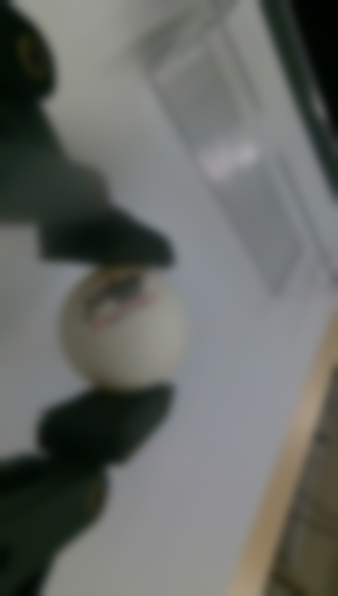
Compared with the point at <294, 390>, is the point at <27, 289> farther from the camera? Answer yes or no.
No.
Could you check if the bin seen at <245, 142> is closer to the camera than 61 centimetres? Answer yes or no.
Yes.
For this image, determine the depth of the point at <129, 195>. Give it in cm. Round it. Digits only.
23
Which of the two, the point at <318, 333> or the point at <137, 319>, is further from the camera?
point at <318, 333>
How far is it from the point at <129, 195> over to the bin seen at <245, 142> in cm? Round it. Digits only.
17
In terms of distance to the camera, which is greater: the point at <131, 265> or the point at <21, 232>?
point at <21, 232>
